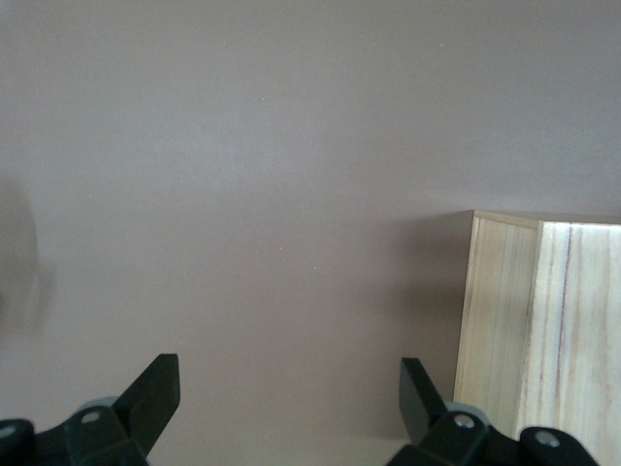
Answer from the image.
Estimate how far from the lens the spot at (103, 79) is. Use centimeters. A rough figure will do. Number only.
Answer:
62
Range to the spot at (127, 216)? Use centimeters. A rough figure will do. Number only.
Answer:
65
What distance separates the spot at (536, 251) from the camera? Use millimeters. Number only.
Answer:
403
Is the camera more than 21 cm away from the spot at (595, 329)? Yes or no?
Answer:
Yes
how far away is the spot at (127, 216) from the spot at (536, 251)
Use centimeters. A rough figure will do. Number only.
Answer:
61
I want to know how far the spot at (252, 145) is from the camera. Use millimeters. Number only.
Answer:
615
